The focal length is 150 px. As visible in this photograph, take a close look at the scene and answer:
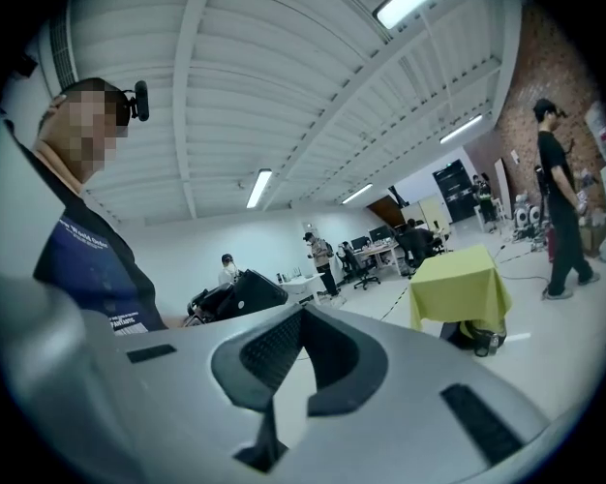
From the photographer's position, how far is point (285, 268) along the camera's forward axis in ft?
12.222

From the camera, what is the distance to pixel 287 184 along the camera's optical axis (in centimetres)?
336.6

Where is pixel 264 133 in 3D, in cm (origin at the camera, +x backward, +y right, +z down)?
(-171.7, -53.7, -152.0)

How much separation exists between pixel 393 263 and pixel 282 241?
3.627 metres

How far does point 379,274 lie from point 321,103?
4284 millimetres

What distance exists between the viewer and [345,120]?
182.2 cm

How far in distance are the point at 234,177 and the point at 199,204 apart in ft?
3.832

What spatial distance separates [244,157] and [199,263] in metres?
2.343

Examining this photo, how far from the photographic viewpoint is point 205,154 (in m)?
1.679

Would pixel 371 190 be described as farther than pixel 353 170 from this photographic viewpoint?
Yes

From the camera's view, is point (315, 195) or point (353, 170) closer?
point (353, 170)

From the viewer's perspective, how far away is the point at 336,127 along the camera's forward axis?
1947mm

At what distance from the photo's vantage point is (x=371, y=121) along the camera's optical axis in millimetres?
1909

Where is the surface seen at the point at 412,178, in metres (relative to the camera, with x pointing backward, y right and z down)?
(-6.694, 6.209, -3.523)

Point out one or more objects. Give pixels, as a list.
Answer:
- table (456, 282)

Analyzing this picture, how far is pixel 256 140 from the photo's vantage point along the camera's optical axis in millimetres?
1804

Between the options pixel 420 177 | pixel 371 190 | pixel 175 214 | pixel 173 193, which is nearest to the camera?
pixel 173 193

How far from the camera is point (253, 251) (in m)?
3.442
